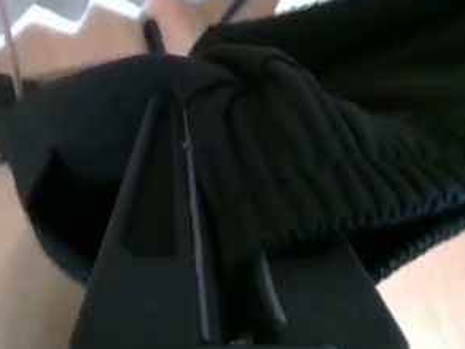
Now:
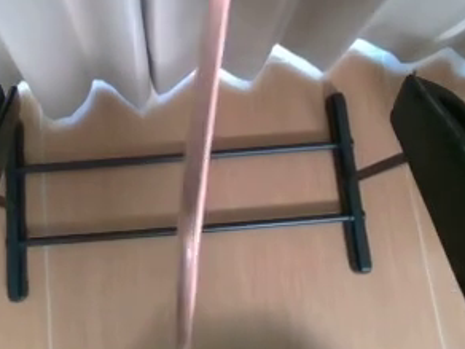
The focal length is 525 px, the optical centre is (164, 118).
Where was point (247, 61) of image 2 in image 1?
[72, 3]
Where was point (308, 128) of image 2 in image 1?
[132, 53]
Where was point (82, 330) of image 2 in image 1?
out of view
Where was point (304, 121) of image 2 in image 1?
[129, 50]
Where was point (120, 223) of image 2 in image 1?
out of view
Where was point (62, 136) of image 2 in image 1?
out of view
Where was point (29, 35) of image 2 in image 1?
out of view
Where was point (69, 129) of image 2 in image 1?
out of view
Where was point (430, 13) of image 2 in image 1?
out of view
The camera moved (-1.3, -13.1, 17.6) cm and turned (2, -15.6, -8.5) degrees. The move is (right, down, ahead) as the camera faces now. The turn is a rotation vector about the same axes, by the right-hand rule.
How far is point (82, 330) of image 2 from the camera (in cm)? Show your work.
Same point in image 1: out of view, so can't triangulate
Depth ~ 112.2 cm
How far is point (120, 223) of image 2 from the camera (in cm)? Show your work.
Same point in image 1: out of view, so can't triangulate
Depth ~ 118.5 cm
